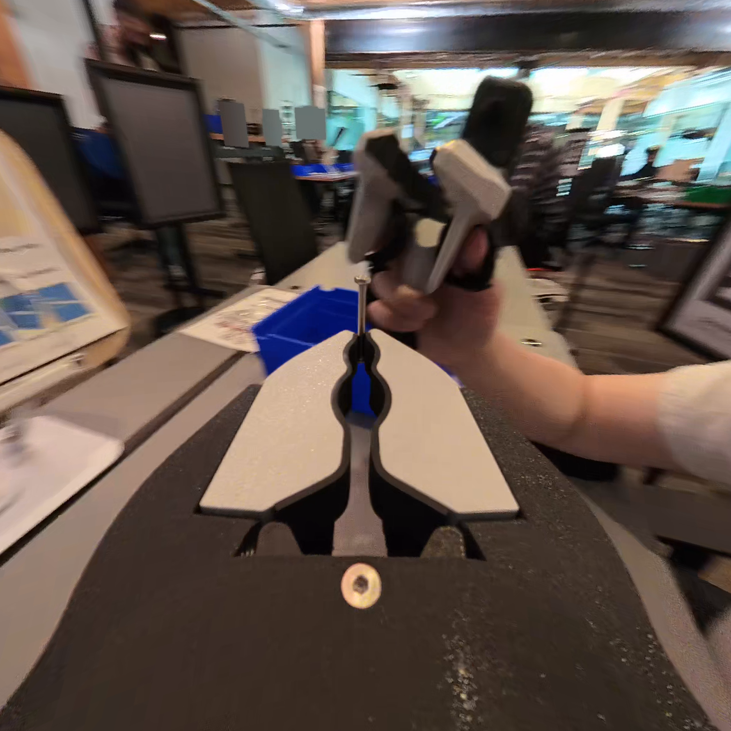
> Looking at this photo, what's the depth of the spot at x=679, y=41? Round it. Reply in plain English.
About 405 centimetres.
> Looking at this photo, what's the depth of the spot at x=646, y=334? Round it. Reply in plain English.
About 234 centimetres.
> Looking at this photo, what's the depth of the spot at x=580, y=413? Round it. Reply in plain English.
About 35 centimetres.
